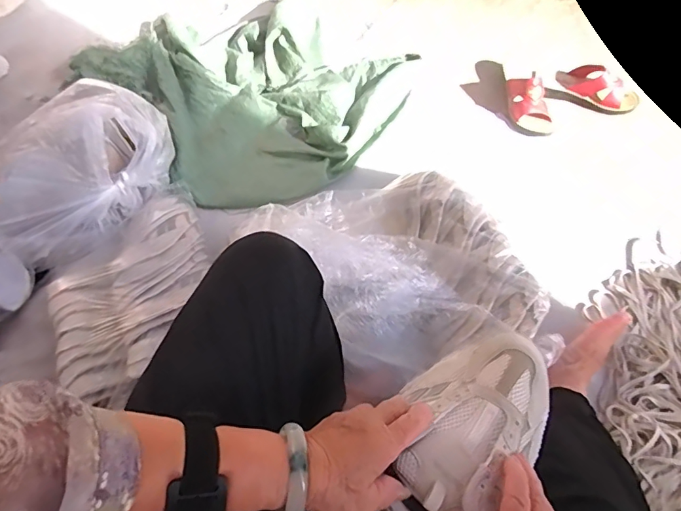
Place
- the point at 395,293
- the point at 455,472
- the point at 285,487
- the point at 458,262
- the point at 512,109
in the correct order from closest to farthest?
the point at 285,487, the point at 455,472, the point at 395,293, the point at 458,262, the point at 512,109

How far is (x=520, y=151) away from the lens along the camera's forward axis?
1.023 m

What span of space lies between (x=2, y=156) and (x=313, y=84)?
2.050 ft

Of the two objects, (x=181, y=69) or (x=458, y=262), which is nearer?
(x=458, y=262)

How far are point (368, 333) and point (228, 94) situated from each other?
0.699 metres

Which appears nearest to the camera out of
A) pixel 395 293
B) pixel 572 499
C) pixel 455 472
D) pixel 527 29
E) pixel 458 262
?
pixel 455 472

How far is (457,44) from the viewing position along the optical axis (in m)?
1.191

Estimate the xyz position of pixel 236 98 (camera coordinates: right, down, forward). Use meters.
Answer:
(-0.248, -0.374, 1.074)

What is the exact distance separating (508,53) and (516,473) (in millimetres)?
1112

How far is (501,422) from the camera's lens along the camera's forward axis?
1.319 ft

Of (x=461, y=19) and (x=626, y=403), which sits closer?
(x=626, y=403)

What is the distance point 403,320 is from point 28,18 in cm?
137.8

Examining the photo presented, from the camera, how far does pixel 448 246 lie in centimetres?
77.8

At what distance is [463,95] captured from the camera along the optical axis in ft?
3.588

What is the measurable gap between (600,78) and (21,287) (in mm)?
1253

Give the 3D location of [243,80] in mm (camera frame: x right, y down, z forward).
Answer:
(-233, -422, 1084)

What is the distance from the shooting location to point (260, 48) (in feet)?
3.706

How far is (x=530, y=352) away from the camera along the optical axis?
0.438 metres

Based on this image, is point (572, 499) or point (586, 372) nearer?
point (572, 499)

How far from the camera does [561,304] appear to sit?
856 mm

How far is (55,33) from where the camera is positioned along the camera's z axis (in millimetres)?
1244

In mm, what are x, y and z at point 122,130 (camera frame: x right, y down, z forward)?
(-372, -212, 766)

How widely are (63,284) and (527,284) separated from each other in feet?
2.404
